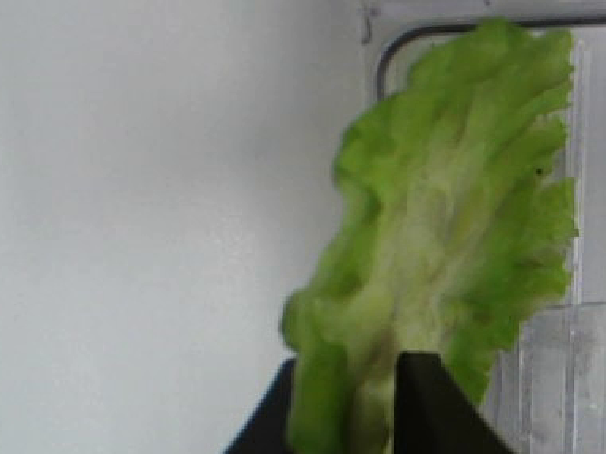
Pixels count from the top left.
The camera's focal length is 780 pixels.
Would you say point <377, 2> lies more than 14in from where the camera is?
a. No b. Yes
a
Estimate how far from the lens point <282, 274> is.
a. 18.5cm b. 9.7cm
a
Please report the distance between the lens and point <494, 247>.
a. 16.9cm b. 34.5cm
a
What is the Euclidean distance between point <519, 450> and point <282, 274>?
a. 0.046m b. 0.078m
b
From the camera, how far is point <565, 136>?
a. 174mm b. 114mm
a
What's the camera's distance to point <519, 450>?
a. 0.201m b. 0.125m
a
